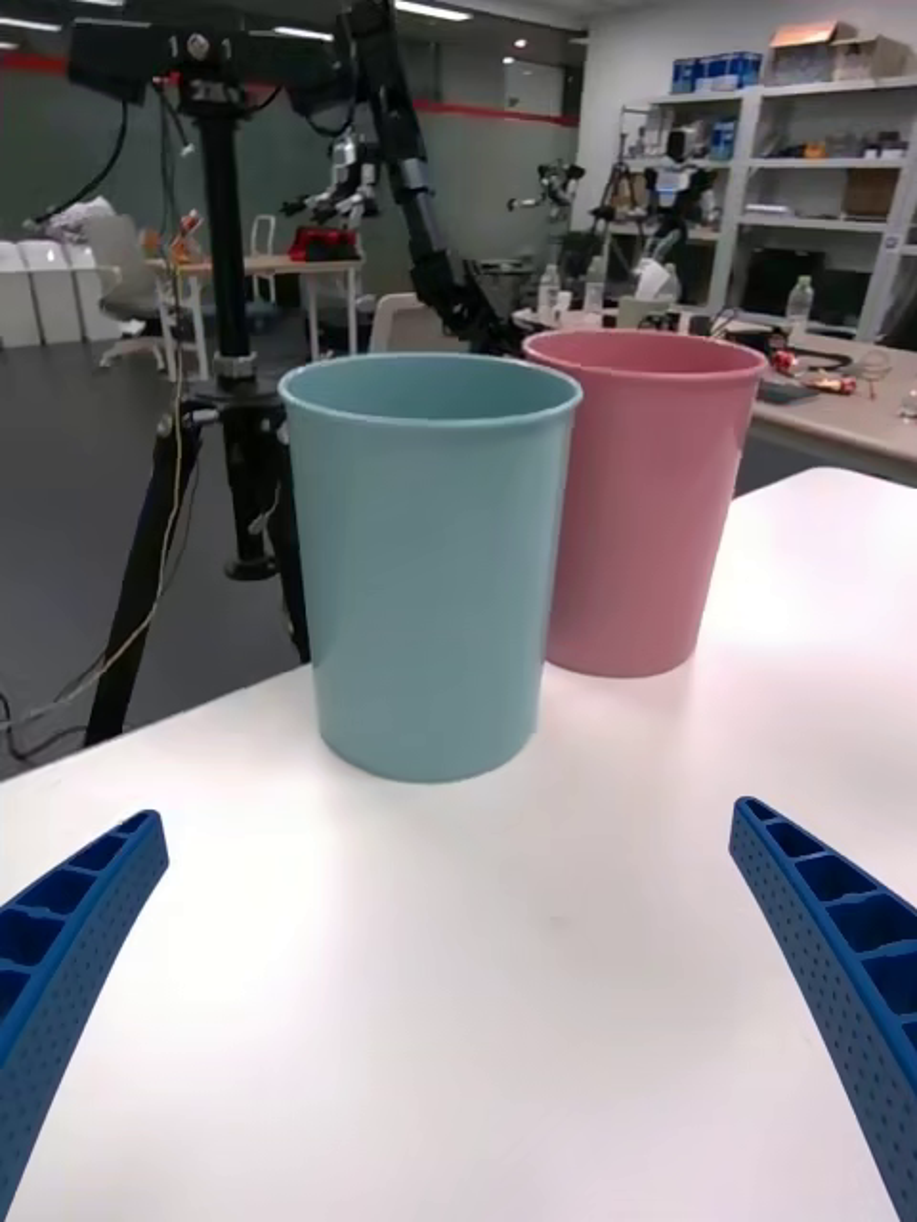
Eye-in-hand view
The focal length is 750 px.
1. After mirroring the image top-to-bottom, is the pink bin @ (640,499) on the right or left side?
right
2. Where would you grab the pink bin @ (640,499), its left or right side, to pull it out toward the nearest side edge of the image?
right
